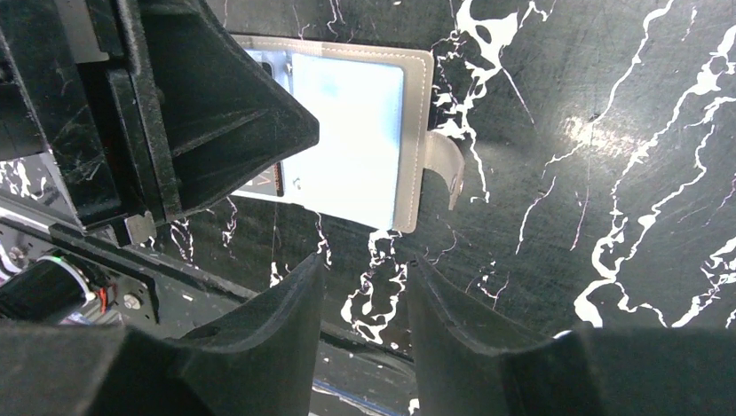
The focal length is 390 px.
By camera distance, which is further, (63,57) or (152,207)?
(152,207)

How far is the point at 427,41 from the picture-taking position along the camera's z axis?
186 millimetres

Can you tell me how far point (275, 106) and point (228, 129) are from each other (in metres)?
0.024

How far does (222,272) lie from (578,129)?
0.288m

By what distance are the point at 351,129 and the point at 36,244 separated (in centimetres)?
40.3

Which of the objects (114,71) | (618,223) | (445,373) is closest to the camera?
(445,373)

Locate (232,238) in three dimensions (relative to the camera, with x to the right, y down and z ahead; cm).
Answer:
(-10.8, 2.4, 30.5)

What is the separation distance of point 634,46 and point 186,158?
0.185 meters

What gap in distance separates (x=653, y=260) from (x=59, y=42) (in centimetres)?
26.1

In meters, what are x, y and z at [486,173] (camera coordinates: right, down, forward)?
(0.065, -0.019, 0.211)

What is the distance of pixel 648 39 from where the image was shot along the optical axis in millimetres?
158

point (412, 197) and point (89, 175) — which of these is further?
point (412, 197)

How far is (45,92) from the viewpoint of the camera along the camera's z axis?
8.2cm

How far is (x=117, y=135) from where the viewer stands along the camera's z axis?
0.103 metres

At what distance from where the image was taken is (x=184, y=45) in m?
0.117

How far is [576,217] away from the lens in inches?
8.16

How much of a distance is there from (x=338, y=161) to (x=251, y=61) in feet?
0.319

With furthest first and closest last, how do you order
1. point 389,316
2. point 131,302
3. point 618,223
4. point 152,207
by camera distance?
point 131,302
point 389,316
point 618,223
point 152,207

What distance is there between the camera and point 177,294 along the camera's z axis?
0.382 meters

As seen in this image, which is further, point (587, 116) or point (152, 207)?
point (587, 116)

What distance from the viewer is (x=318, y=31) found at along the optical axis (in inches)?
7.87

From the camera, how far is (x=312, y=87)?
0.207m

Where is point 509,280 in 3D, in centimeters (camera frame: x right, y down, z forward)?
(8.9, 4.6, 24.2)
